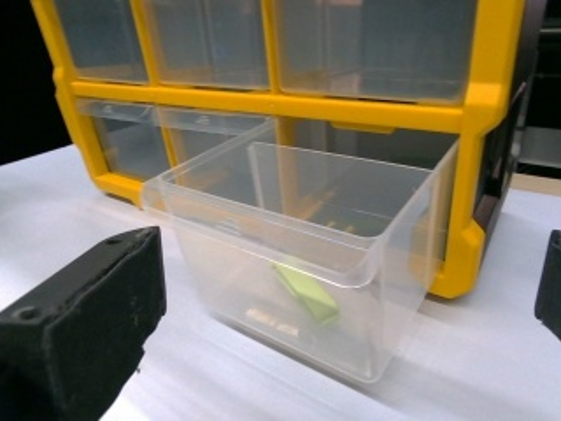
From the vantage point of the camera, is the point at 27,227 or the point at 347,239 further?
the point at 27,227

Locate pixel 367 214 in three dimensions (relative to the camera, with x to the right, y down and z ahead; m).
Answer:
(0.048, 0.002, 0.207)

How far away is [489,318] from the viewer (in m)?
0.214

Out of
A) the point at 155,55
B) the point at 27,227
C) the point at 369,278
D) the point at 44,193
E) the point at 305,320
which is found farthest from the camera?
the point at 44,193

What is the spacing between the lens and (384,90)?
203 mm

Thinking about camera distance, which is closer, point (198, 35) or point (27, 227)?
point (198, 35)

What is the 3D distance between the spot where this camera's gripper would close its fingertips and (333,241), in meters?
0.017

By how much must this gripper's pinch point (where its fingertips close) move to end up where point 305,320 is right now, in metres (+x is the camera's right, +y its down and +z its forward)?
(-0.006, 0.046, 0.069)

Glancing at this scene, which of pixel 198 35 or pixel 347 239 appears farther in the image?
pixel 198 35

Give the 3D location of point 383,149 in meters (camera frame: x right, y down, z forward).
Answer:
(0.062, -0.036, 0.226)

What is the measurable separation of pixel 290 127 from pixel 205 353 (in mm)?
149

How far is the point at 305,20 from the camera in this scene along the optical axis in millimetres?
215

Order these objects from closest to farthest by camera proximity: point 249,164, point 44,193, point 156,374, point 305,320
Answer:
point 305,320
point 156,374
point 249,164
point 44,193

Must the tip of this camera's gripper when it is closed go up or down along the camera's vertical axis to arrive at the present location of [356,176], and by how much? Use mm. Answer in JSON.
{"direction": "up", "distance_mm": 24}

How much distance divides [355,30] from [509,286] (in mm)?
184

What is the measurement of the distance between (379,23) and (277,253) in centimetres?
13.1

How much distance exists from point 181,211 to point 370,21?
0.441 ft

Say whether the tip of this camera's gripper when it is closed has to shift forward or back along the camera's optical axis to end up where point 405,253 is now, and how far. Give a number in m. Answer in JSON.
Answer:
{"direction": "forward", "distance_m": 0.044}

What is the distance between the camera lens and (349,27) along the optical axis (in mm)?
201

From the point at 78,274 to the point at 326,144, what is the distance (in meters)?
0.198

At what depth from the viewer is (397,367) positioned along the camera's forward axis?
0.636ft

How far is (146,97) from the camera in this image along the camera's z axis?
1.051ft

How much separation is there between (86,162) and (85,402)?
1.307 ft

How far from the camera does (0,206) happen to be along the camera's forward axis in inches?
17.37

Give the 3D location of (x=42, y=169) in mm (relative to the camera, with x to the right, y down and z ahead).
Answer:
(-317, -55, 536)

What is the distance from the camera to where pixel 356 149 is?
0.778 feet

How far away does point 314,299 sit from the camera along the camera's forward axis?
165 millimetres
